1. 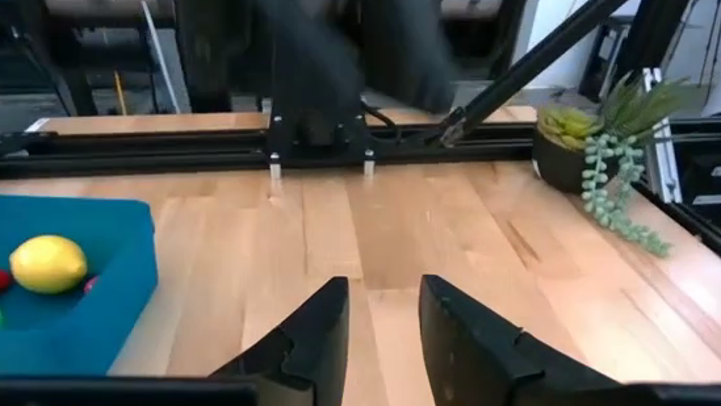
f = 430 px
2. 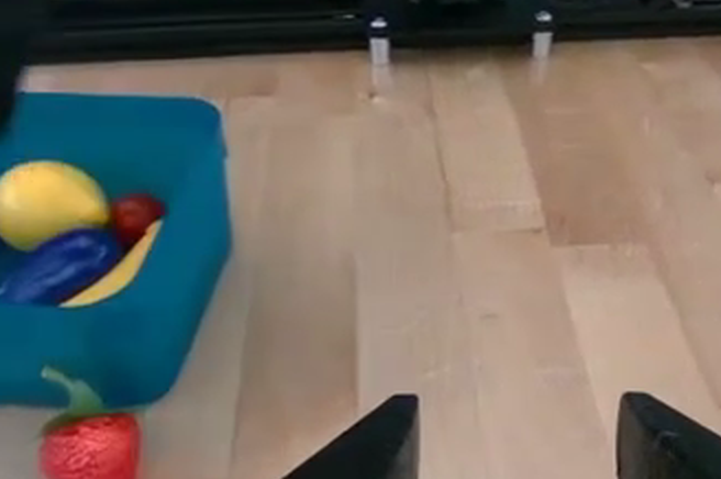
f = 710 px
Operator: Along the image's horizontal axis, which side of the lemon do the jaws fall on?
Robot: right
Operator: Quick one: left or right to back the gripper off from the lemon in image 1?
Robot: right
